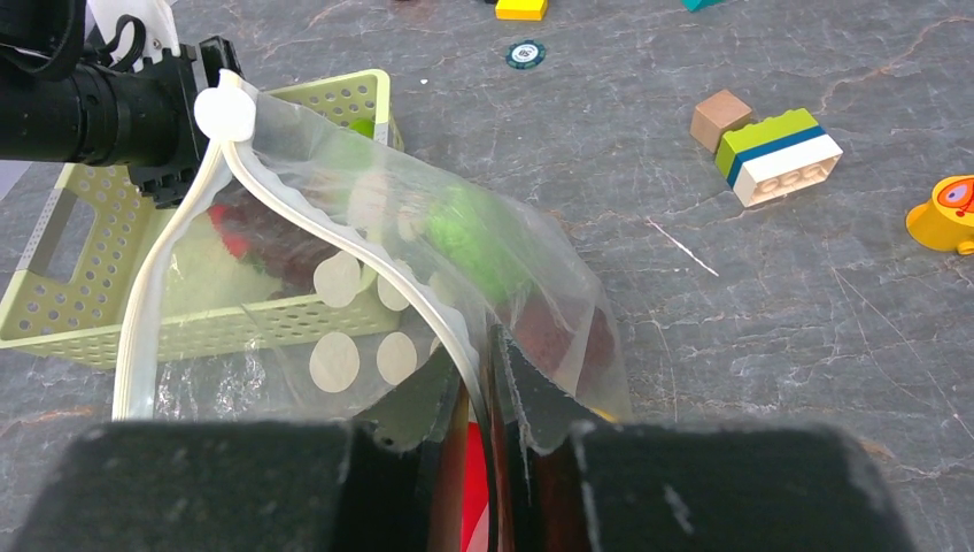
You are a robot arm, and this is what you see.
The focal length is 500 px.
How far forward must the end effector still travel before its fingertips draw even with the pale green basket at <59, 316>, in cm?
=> About 13.6 cm.
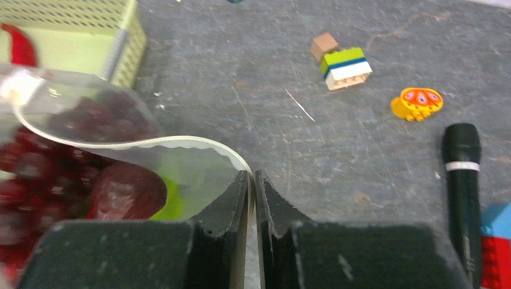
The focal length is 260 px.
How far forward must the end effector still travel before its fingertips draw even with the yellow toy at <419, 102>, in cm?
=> About 21.6 cm.
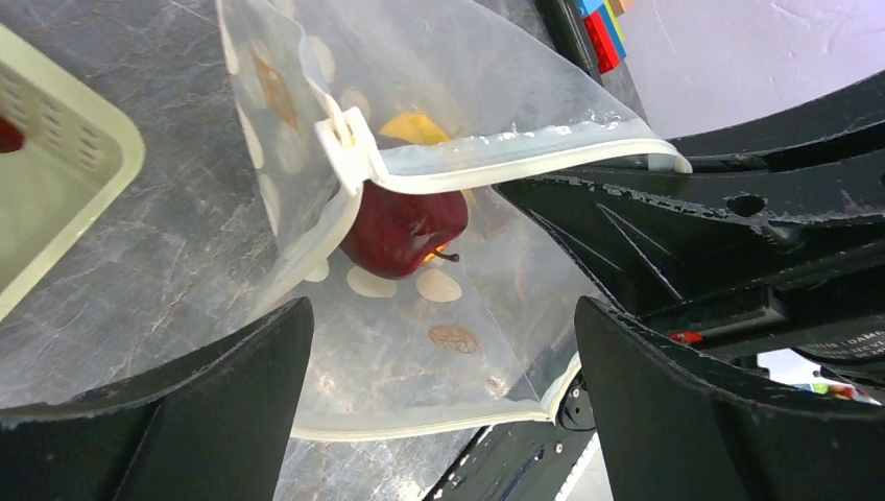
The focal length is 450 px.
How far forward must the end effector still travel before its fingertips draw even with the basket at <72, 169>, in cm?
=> About 10.0 cm.
